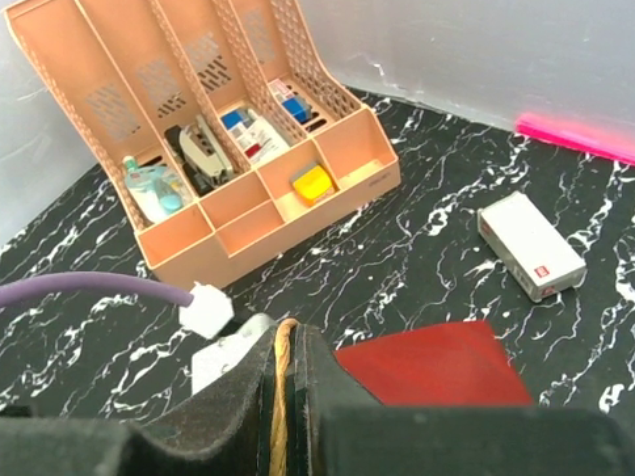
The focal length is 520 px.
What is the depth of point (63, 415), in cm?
58.9
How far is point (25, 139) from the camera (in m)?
0.79
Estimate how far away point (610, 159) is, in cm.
61.7
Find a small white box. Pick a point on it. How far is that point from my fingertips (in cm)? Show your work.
Where the fingertips would meet: pixel (289, 334), depth: about 14.9 cm
Small white box: pixel (542, 261), depth: about 52.1 cm
Ahead = object depth - fingertip depth = 52.1 - 14.9 = 37.2 cm
Right of the fingertips: about 23.6 cm
Down from the fingertips: about -3.2 cm
Distance = sqrt(ahead^2 + right^2 + down^2) = sqrt(37.2^2 + 23.6^2 + (-3.2)^2) = 44.2 cm
